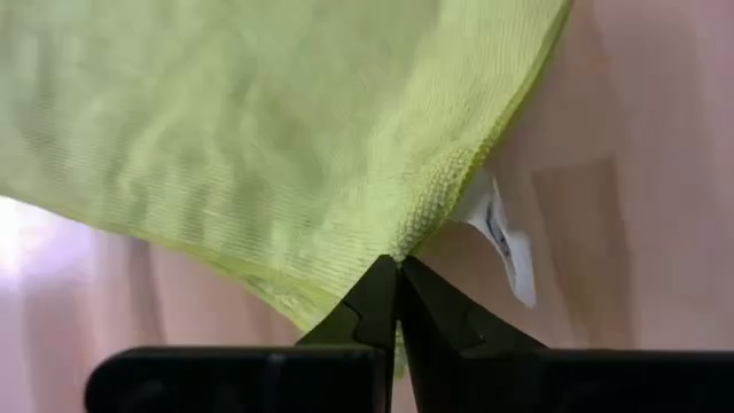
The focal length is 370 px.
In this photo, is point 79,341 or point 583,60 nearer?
point 583,60

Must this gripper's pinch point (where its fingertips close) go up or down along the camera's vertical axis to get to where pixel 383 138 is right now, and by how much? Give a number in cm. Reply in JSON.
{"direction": "up", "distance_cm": 4.9}

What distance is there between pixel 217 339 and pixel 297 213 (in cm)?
7.2

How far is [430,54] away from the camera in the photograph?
153 mm

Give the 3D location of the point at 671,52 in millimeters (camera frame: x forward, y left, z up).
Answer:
(135, -111, 58)

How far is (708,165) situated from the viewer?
0.429ft

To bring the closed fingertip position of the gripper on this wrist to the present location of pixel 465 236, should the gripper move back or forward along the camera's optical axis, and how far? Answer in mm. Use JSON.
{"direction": "forward", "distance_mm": 39}

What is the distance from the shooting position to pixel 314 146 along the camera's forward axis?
16.3 cm

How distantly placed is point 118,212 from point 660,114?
236 mm

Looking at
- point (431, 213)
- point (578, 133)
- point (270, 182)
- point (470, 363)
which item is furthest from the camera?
point (270, 182)

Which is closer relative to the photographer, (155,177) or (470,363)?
(470,363)

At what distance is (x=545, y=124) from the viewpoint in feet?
0.472

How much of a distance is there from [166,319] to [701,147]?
235 millimetres

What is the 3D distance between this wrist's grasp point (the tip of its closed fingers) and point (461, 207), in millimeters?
45

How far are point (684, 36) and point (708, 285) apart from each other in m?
0.090

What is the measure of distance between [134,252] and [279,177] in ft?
0.290

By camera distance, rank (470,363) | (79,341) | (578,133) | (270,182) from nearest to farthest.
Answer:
1. (470,363)
2. (578,133)
3. (270,182)
4. (79,341)

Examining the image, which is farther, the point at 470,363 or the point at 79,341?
the point at 79,341

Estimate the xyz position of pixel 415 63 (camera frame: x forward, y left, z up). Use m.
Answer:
(0.156, -0.019, 0.061)

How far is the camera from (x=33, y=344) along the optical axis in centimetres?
19.7

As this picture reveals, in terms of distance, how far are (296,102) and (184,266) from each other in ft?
0.312

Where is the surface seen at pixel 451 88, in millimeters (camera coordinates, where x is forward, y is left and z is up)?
(147, -32, 48)

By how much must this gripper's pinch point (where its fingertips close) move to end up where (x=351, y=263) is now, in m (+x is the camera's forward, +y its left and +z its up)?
(0.030, 0.017, -0.001)

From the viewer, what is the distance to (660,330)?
0.132 meters

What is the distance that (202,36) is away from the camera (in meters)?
0.177

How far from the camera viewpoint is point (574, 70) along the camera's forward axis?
14.2 cm

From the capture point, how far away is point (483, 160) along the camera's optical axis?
0.138 meters
